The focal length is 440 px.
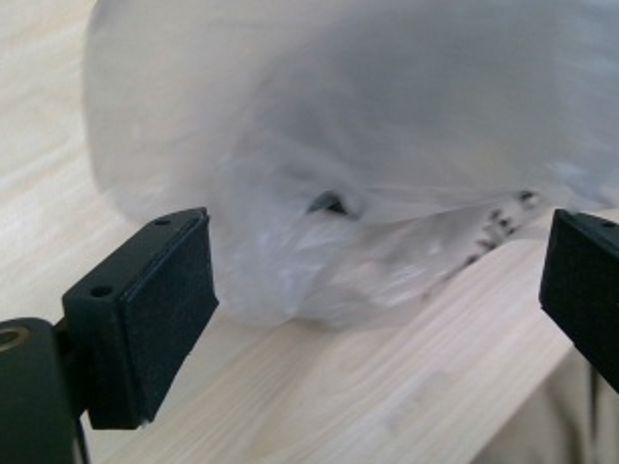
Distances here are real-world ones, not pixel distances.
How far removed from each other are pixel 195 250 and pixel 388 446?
5.75 inches

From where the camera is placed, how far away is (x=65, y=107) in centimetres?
21.2

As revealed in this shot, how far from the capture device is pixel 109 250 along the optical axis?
0.199 meters

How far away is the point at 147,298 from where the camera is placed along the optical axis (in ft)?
0.255

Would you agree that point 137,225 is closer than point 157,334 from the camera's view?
No

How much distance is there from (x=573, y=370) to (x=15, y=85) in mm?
321

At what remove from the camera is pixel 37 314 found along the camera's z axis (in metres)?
0.188

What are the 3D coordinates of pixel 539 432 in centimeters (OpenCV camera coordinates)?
(12.3, 10.8, 22.2)

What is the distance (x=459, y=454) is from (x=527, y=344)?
6.5 centimetres

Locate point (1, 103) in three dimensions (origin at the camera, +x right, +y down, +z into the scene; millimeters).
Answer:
(-138, -58, 208)

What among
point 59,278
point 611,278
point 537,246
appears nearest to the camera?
point 611,278

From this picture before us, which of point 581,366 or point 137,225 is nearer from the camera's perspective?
point 137,225

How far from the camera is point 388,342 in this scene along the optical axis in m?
0.204

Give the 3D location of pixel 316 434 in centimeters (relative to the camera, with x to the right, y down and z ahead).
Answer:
(0.3, 8.9, 19.0)

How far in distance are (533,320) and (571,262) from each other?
0.150 meters

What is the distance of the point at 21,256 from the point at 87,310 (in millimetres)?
151

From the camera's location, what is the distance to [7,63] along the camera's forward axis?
213 mm

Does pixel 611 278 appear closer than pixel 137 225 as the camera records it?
Yes

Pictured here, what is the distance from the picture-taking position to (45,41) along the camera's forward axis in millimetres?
219

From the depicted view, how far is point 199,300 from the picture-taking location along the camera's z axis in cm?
10.1

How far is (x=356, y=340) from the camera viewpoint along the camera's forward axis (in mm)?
203

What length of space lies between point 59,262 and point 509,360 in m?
0.213

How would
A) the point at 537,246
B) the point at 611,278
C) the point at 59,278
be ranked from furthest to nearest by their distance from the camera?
the point at 537,246 → the point at 59,278 → the point at 611,278
